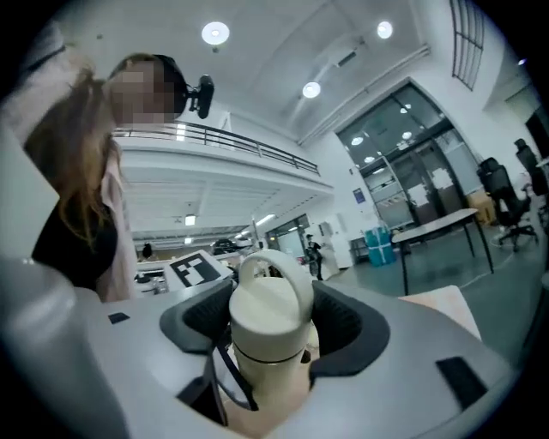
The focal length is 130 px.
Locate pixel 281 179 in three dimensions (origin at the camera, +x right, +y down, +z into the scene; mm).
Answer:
(191, -785, 2636)

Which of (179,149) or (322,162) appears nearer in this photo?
(179,149)

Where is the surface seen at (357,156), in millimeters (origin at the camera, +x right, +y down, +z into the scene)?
(2788, -2005, 3603)

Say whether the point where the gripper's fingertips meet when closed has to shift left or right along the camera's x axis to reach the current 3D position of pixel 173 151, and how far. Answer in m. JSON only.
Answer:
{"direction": "left", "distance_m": 1.376}

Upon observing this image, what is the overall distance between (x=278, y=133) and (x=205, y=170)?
3.51 m

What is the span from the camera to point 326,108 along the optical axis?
3.55m

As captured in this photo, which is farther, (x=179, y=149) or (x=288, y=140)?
(x=288, y=140)

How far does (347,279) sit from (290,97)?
521.1 cm

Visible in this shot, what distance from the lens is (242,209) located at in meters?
3.95

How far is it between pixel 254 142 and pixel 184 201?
6.863 feet

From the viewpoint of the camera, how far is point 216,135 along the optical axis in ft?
7.79

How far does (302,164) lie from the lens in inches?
154.82

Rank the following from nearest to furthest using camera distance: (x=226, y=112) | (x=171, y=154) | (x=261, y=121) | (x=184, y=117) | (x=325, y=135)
(x=171, y=154), (x=184, y=117), (x=226, y=112), (x=261, y=121), (x=325, y=135)

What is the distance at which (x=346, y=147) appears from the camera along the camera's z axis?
3.86 meters

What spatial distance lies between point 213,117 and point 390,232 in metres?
5.72

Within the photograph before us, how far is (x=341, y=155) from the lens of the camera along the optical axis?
3.82 m

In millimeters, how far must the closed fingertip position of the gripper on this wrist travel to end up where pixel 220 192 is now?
2980

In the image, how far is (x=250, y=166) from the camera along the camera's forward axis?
2245mm

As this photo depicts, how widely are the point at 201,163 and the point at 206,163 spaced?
78 millimetres

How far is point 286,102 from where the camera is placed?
324.7 cm

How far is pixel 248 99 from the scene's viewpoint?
2.85m

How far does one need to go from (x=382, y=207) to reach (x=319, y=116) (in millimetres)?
3743

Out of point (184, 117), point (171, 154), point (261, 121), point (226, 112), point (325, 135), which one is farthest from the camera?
point (325, 135)

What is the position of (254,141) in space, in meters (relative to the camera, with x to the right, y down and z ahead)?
(-0.433, -1.789, 2.809)

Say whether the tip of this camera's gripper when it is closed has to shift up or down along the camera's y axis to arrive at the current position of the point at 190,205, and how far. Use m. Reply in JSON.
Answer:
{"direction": "up", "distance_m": 0.340}

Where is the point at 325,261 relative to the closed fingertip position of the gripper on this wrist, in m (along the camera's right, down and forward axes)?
(1.707, 1.387, 3.771)

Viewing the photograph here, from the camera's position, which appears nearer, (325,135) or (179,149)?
(179,149)
